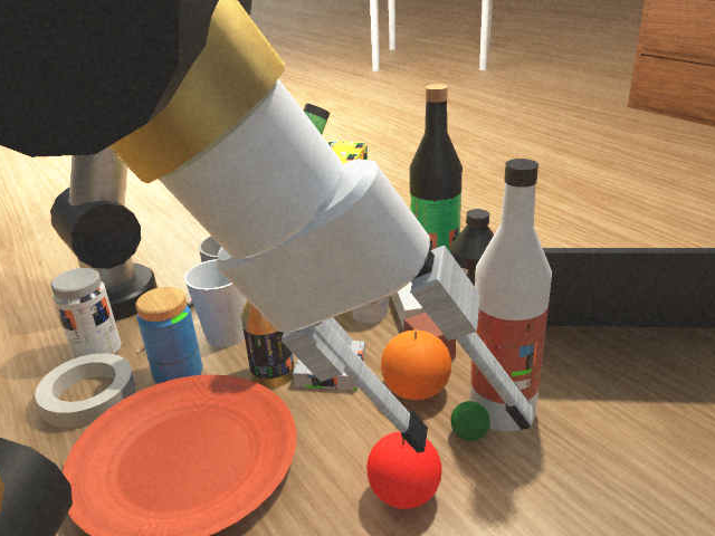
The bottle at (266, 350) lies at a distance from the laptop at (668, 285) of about 48.9 centimeters.
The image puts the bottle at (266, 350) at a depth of 76.8 centimeters.
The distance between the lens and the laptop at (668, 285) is 76.4 centimeters.
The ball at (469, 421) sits 67.9 centimeters from the camera.
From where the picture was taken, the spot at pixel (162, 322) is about 75.6 centimeters away.
